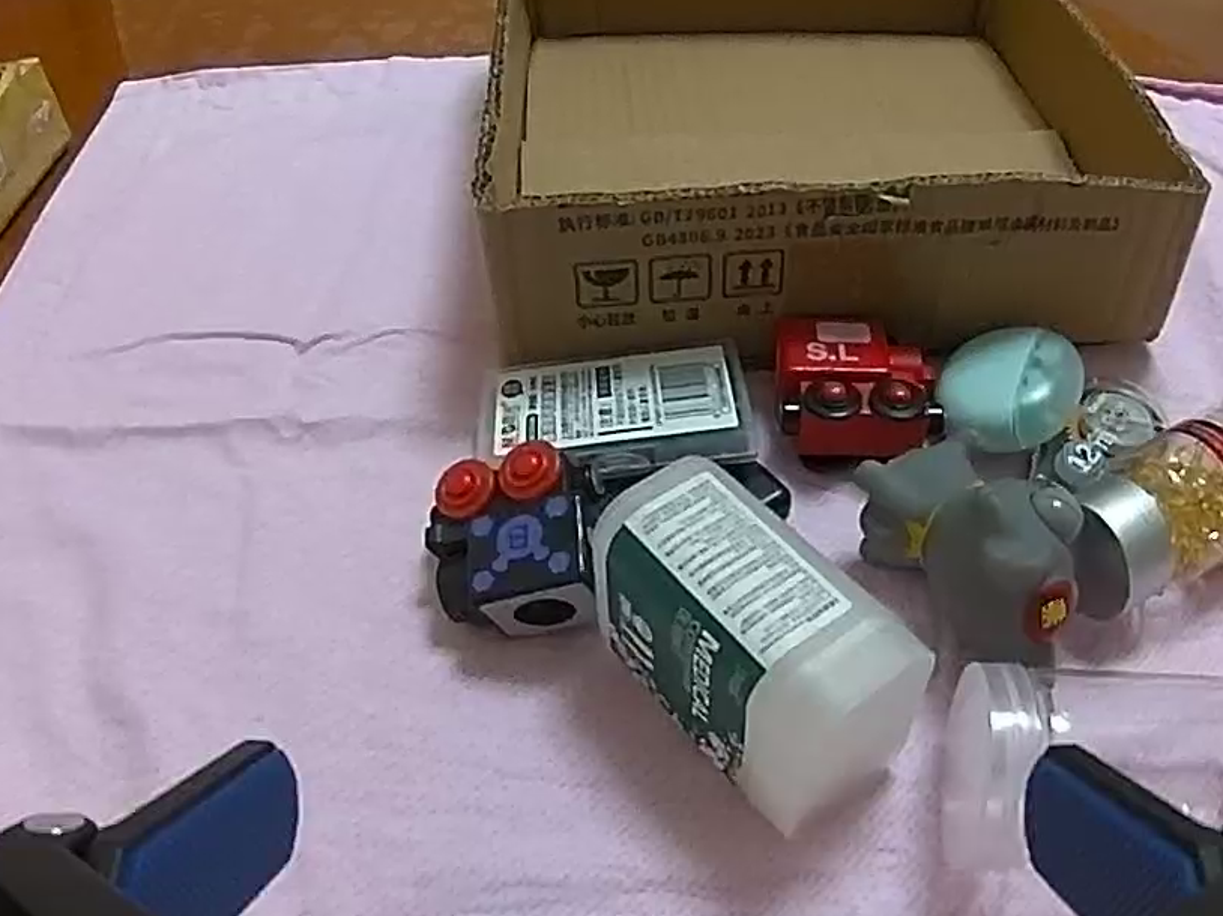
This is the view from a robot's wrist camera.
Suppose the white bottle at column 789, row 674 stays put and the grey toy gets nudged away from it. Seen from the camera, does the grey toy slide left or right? right
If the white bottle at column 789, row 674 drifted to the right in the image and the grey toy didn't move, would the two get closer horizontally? yes
